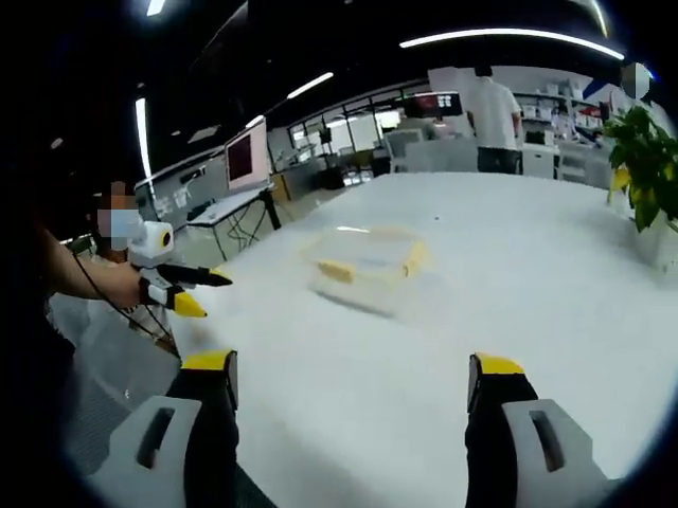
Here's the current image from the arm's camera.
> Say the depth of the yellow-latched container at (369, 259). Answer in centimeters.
~41.3 cm
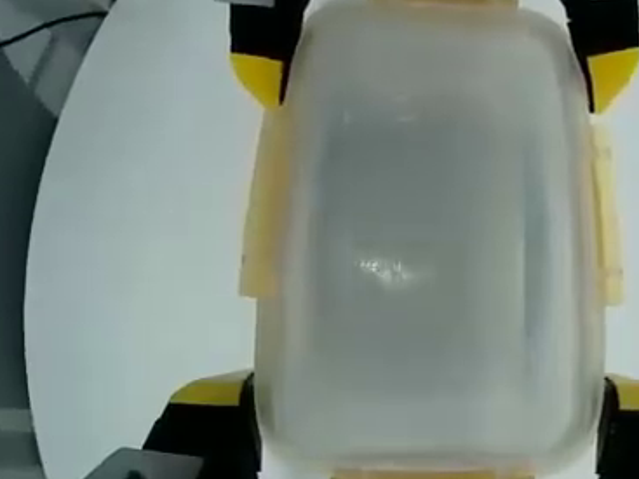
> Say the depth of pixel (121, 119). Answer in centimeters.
~23.1 cm
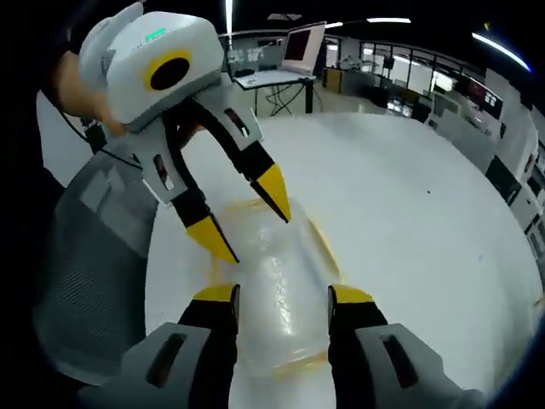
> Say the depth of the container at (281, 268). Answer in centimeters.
~22.8 cm
